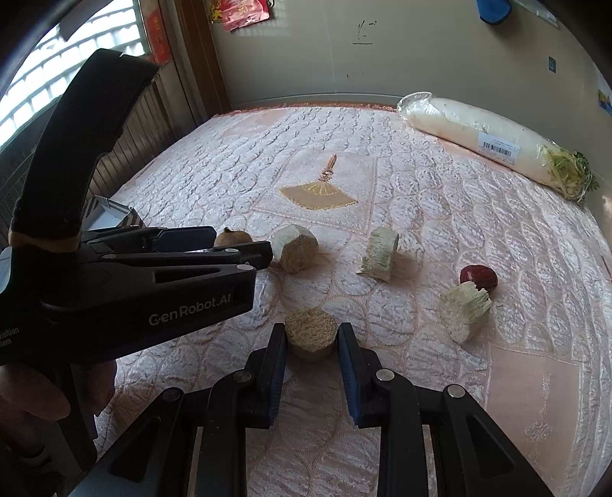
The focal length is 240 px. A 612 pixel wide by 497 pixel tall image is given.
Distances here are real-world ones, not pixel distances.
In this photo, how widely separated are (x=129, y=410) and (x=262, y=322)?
11.8cm

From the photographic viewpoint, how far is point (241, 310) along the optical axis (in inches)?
3.62

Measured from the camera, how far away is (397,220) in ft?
0.572

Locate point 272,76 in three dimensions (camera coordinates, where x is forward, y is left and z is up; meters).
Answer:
(0.527, 0.106, 0.590)

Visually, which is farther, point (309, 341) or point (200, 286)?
point (309, 341)

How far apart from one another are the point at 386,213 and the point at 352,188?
0.045m

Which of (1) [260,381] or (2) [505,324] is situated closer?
(1) [260,381]

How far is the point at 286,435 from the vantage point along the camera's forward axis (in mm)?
96

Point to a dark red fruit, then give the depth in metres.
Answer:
[478, 277], 0.117 metres

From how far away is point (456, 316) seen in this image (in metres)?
0.104

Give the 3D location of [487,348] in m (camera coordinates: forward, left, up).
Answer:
(0.103, -0.106, -0.045)

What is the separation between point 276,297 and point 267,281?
0.015 m

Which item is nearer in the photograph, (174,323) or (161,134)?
(174,323)

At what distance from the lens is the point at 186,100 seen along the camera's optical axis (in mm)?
512

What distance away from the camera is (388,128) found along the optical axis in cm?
29.6

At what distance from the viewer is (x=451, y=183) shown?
20.1 cm

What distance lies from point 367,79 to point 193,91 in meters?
0.519

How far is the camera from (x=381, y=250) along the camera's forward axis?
0.129 metres
